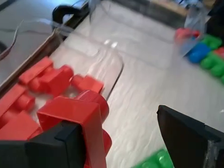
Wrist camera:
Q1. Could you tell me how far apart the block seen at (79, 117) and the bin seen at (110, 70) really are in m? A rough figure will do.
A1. 0.27 m

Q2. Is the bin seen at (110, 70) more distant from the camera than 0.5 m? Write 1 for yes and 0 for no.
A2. 0

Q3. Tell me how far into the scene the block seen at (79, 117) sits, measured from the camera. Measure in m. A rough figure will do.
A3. 0.08 m

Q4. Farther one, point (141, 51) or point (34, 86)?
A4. point (141, 51)

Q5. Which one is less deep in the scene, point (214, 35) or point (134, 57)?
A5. point (134, 57)

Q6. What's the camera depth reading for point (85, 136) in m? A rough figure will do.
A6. 0.08 m

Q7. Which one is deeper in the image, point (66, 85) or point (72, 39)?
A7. point (72, 39)

